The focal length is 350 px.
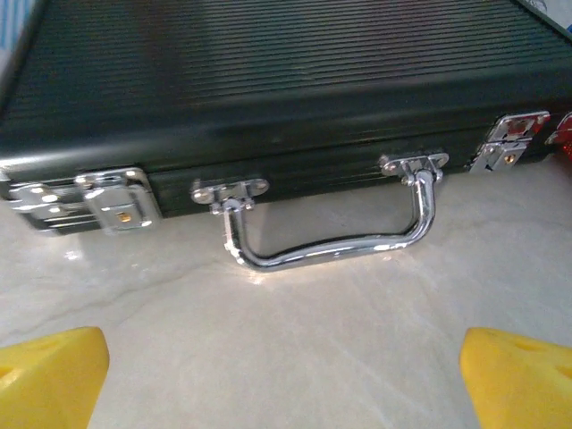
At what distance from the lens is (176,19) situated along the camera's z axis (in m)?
0.190

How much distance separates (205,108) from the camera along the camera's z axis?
0.485 ft

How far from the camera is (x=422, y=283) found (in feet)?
0.557

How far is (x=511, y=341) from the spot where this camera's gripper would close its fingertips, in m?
0.055

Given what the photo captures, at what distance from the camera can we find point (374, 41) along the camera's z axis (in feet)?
0.583

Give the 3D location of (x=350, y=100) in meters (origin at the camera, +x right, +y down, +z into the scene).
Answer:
(0.031, -0.051, 0.154)

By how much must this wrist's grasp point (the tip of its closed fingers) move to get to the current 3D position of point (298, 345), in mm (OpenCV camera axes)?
(7, 21, 59)

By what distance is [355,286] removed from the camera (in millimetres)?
169

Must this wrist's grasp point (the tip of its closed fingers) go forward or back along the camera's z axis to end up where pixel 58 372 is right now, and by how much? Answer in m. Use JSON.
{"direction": "back", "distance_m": 0.018}

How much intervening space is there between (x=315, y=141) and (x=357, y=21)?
85mm

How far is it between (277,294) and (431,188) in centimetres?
9.1

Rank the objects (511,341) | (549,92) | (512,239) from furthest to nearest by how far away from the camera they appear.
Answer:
(512,239) > (549,92) > (511,341)

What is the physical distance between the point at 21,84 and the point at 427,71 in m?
0.185

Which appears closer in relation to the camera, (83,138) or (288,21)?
(83,138)

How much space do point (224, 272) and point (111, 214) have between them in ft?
0.191

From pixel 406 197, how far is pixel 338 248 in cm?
5.9

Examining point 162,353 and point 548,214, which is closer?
point 162,353

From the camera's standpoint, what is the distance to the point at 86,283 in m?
0.168

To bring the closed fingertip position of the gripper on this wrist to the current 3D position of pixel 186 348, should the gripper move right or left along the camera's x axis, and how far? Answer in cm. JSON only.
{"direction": "left", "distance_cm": 4.2}

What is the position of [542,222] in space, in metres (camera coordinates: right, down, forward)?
(0.145, 0.004, 0.192)

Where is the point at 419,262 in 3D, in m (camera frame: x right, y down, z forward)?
(0.070, 0.024, 0.177)

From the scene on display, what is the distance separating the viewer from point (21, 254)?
0.177 meters

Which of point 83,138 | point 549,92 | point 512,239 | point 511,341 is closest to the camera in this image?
point 511,341

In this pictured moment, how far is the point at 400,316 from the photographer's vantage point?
160 millimetres

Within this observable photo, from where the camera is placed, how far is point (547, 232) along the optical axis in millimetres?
188

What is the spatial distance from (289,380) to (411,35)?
0.585ft

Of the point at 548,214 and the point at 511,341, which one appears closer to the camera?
the point at 511,341
